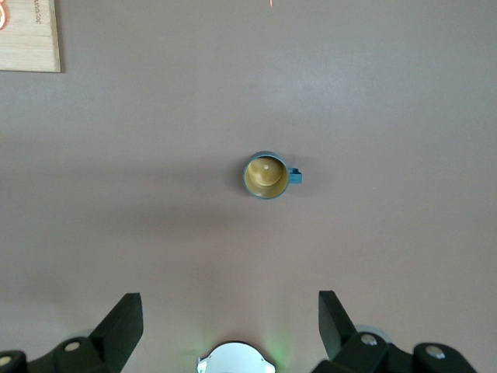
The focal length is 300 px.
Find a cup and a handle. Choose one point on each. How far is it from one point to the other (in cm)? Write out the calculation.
Cup: at (268, 176), depth ≈ 62.3 cm
Handle: at (296, 176), depth ≈ 58.6 cm
Gap across the image ≈ 5.2 cm
Depth gap = 62.3 − 58.6 = 3.7 cm
Straight-line distance = √(gap across the image² + depth gap²) = √(5.2² + 3.7²) = 6.4 cm
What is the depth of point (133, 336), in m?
0.139
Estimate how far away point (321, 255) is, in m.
0.660
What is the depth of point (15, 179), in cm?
65.4
